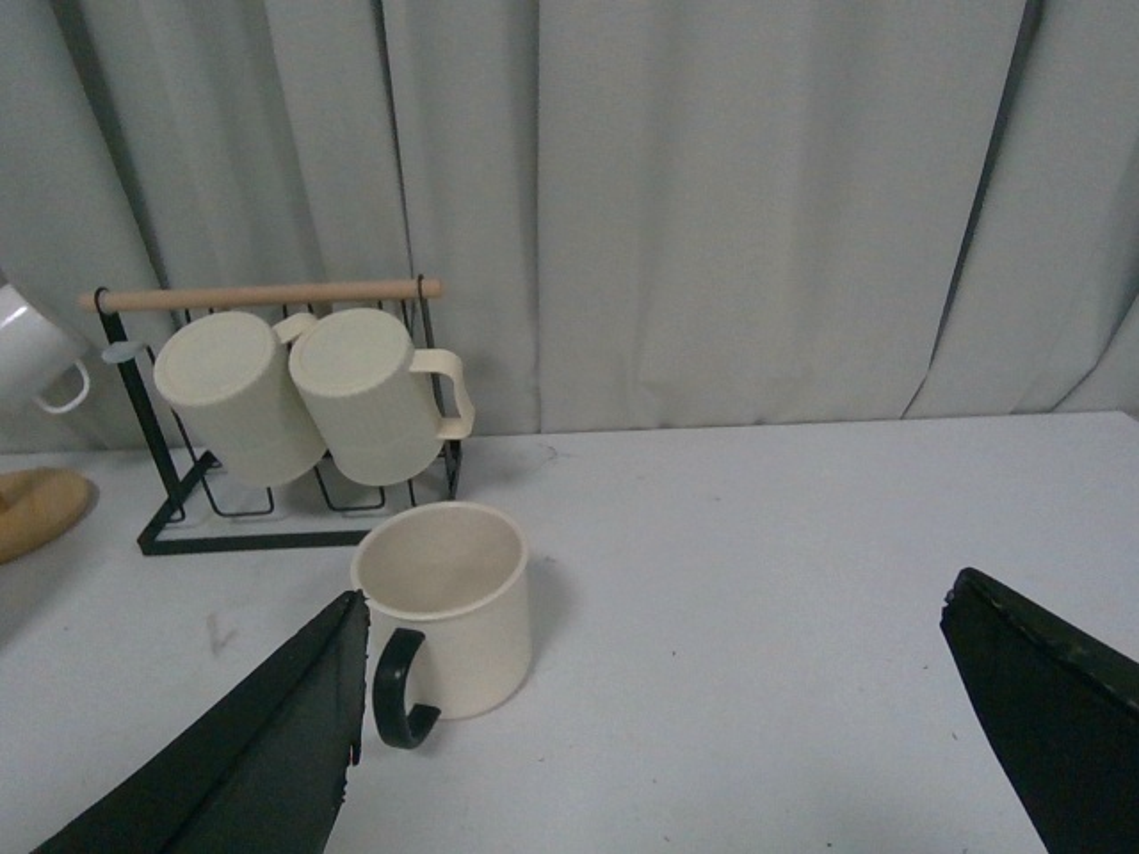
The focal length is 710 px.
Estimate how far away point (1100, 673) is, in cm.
7.4
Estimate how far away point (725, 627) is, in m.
0.443
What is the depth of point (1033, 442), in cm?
61.7
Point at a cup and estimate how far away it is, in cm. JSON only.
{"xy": [440, 570], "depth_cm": 44.3}
